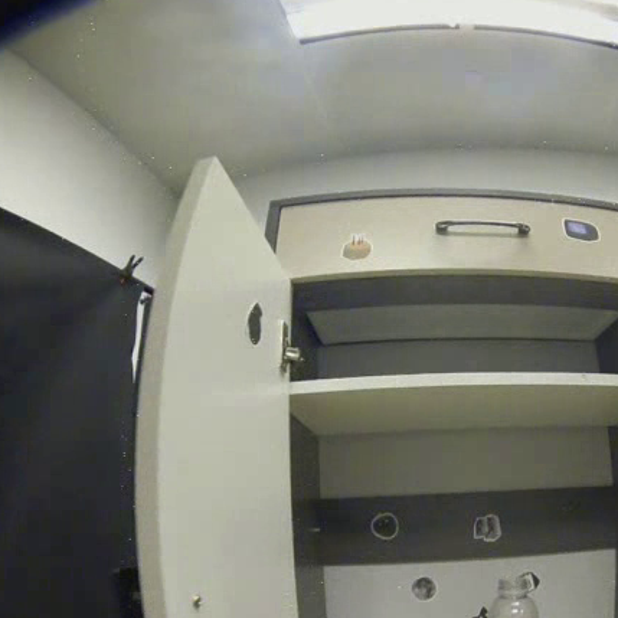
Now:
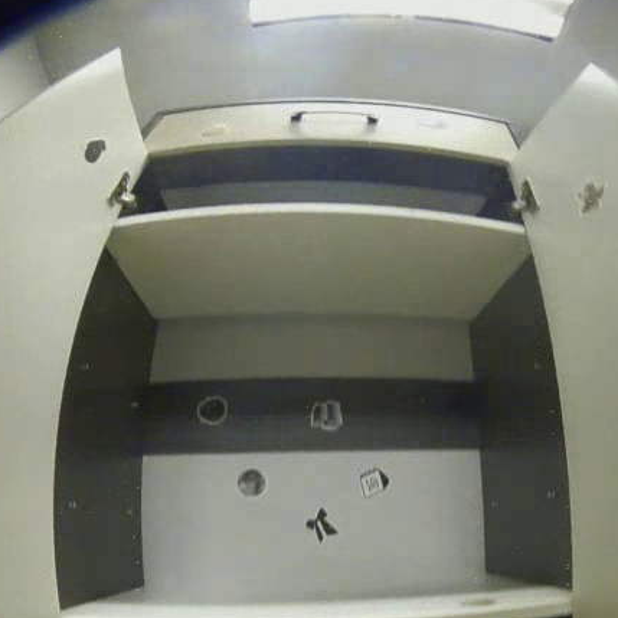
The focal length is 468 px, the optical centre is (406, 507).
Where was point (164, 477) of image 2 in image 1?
[345, 587]
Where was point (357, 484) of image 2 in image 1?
[513, 586]
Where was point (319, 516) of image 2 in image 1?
[481, 615]
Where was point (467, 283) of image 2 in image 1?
[615, 411]
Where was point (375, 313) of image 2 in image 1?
[525, 425]
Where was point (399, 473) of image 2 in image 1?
[549, 574]
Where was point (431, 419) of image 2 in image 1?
[575, 525]
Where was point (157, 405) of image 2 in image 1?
[334, 522]
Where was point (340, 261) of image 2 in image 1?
[507, 405]
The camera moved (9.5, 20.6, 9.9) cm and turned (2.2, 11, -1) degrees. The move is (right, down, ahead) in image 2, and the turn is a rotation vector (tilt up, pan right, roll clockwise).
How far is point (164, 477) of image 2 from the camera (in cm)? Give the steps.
Match in image 1: (345, 587)
Lens distortion: too large to triangulate
Estimated depth ≈ 56.7 cm
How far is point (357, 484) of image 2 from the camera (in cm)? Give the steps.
Match in image 1: (513, 586)
Lens distortion: too large to triangulate
Estimated depth ≈ 62.9 cm
